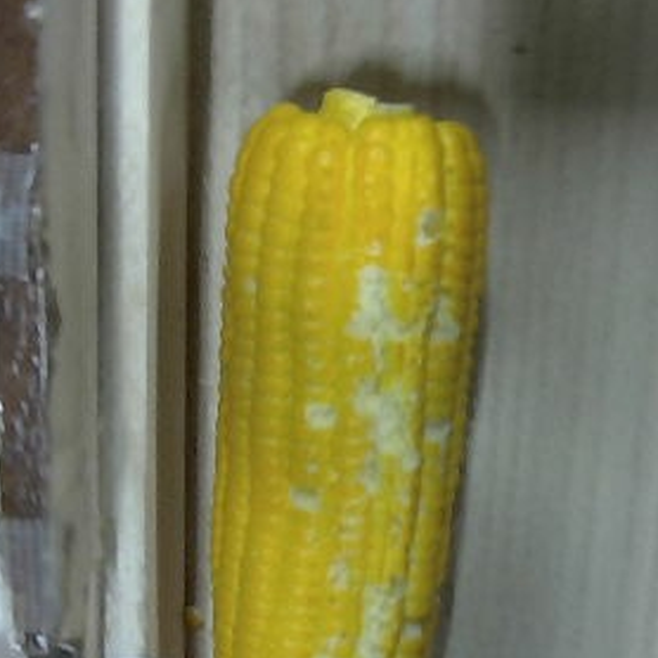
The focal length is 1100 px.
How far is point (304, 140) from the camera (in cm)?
20.2
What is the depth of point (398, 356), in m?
0.203
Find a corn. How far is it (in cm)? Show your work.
Location: (358, 200)
Edge pixels: (216, 465), (457, 481)
Size in pixels = sqrt((457 - 216)^2 + (481 - 465)^2) = 242 px
Physical size ≈ 4.8 cm
Depth = focal length * physical size / size in pixels = 1100 * 4.8 / 242 = 21.8 cm
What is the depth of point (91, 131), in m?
0.198
